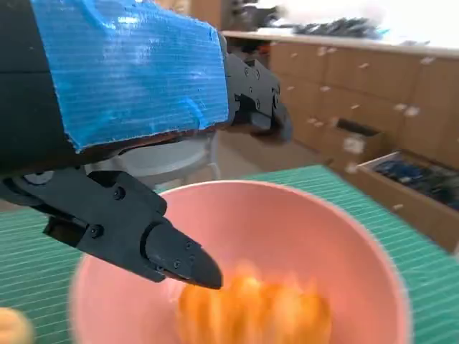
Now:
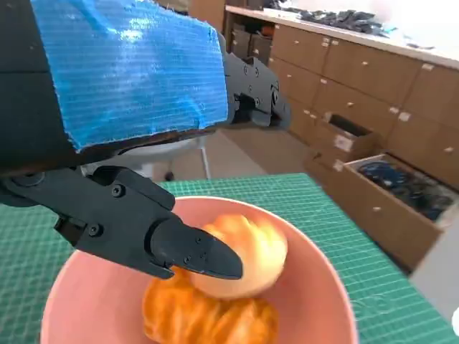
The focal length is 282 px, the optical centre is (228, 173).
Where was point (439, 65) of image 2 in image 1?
[438, 57]
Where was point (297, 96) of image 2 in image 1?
[301, 106]
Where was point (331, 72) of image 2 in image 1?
[332, 78]
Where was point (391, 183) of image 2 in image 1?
[409, 179]
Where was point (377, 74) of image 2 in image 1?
[378, 74]
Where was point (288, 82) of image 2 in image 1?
[289, 94]
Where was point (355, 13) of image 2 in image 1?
[347, 20]
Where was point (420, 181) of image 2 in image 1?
[439, 174]
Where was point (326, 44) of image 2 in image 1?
[323, 53]
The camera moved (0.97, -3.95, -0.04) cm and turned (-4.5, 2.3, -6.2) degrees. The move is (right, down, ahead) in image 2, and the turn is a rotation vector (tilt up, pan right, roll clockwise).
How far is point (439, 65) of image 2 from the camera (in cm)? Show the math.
In image 1: (438, 57)
Lens distortion: small
Without the rotation = (438, 57) rotated by (4.5, -2.3, 6.2) degrees = (440, 57)
Parallax in y = 57 - 65 = -8 px, too small to triangulate
Depth ~ 142.4 cm
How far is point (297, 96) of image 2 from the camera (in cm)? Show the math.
In image 1: (301, 106)
Lens distortion: small
Without the rotation = (301, 106) rotated by (4.5, -2.3, 6.2) degrees = (299, 91)
Parallax in y = 91 - 96 = -5 px, too small to triangulate
Depth ~ 221.5 cm
